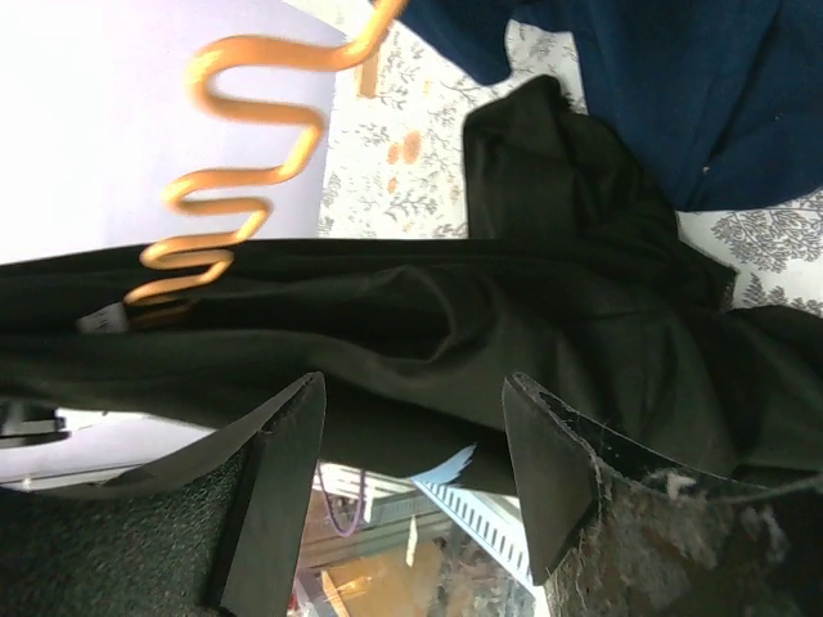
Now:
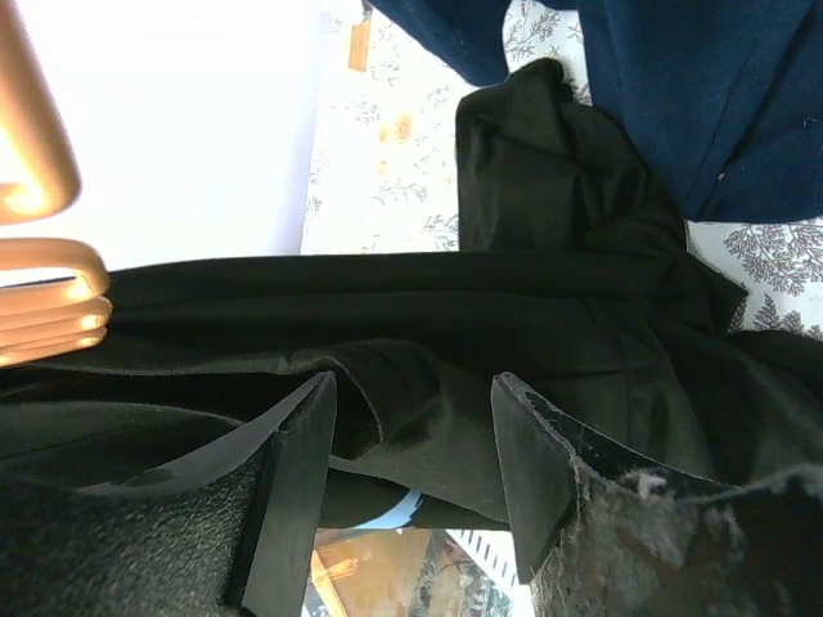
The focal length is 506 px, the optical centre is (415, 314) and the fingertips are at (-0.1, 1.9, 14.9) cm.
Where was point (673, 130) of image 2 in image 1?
[660, 130]
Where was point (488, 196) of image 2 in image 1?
[494, 201]
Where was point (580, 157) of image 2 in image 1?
[578, 159]
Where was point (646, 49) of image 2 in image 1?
[632, 60]
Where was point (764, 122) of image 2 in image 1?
[740, 119]
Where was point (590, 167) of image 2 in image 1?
[587, 168]
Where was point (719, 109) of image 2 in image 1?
[700, 110]
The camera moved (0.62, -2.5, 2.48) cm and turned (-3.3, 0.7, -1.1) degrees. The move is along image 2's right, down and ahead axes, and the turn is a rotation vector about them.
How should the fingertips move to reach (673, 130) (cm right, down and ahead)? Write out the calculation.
Match in image 1: (660, 130)
Lens distortion: small
Corrected for the turn = (660, 130) rotated by (3.3, -0.7, 1.1) degrees = (662, 102)
Shift in y = 102 − 130 = -28 px
Pixels from centre = 102 − 314 = -212 px
Depth = (focal length × move down − pixels from centre × move ahead) ÷ shift = (506 × (-2.5) − (-212) × 2.48) ÷ (-28) = (-1265 − (-525.76)) ÷ (-28) = -739.24 ÷ (-28) = 26.4 cm
Right of the camera ≈ 13.6 cm
Down from the camera ≈ -9.8 cm
From the fingertips = (right, down, depth) − fingertips = (13.6, -9.8, 26.4) − (-0.1, 1.9, 14.9) = (13.7, -11.7, 11.5) cm
If I closed now, would that point be between the fingertips? no
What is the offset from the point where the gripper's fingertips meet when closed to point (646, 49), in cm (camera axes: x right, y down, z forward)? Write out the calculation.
Match in image 1: (632, 60)
Lens distortion: small
Corrected for the turn = (632, 60) rotated by (3.3, -0.7, 1.1) degrees = (637, 28)
Shift in y = 28 − 49 = -21 px
Pixels from centre = 28 − 314 = -286 px
Depth = (focal length × move down − pixels from centre × move ahead) ÷ shift = (506 × (-2.5) − (-286) × 2.48) ÷ (-21) = (-1265 − (-709.28)) ÷ (-21) = -555.72 ÷ (-21) = 26.5 cm
Right of the camera ≈ 12.2 cm
Down from the camera ≈ -14.1 cm
From the fingertips = (right, down, depth) − fingertips = (12.2, -14.1, 26.5) − (-0.1, 1.9, 14.9) = (12.3, -16.0, 11.6) cm
If I closed now, would that point be between the fingertips? no
